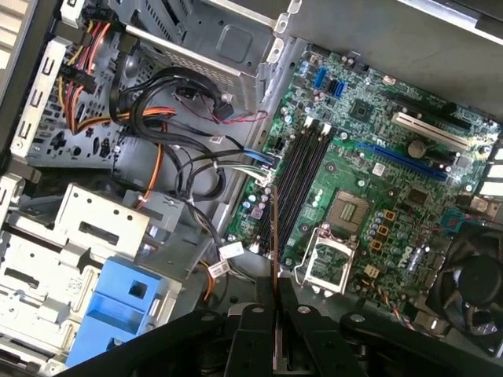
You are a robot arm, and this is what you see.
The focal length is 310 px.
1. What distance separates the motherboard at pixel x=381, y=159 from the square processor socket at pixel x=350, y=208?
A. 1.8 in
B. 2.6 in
B
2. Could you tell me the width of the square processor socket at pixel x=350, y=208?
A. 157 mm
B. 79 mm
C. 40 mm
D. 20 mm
C
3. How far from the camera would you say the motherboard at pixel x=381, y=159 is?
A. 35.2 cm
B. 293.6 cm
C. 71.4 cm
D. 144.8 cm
A
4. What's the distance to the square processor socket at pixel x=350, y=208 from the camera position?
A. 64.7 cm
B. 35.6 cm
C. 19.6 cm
B
